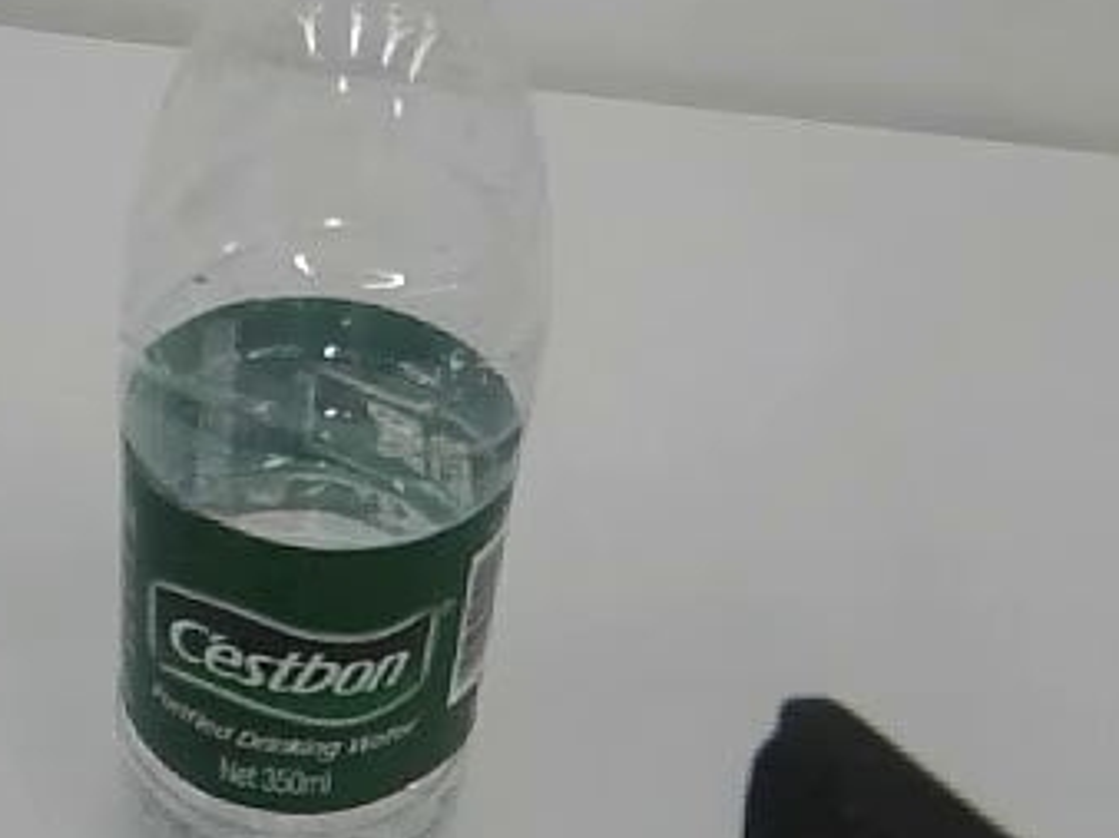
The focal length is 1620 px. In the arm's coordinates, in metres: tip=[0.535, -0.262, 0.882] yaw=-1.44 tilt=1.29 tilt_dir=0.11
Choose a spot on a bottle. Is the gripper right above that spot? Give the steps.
Bottle: pixel (336, 240)
Spot straight below the gripper: below the image
Offset right in the image ≈ 0.004 m
Offset up in the image ≈ 0.095 m
Image right, in the arm's axes = (cos(yaw), sin(yaw)) = (cos(-1.44), sin(-1.44)) = (0.130, -0.991)
Image up, in the arm's axes = (-sin(yaw), cos(yaw)) = (0.991, 0.130)
Move = offset right × image right + offset up × image up = 0.004 × (0.130, -0.991) + 0.095 × (0.991, 0.130) = (0.095, 0.008) m
New position = tip + move = (0.535, -0.262) + (0.095, 0.008) = (0.630, -0.254) m
Length of the move = √(0.095² + 0.008²) = 0.095 m
Lined up (within 0.02 m)? 0.095 ≥ 0.02, so no
